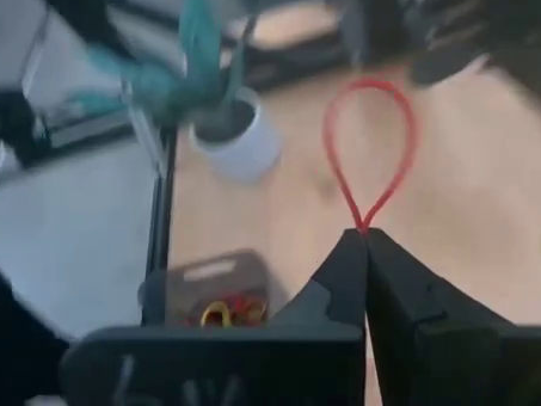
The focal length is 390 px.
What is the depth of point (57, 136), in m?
0.629
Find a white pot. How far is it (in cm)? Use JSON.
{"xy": [241, 157], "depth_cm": 46.9}
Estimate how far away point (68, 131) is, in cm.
62.8
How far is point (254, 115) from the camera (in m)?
0.467
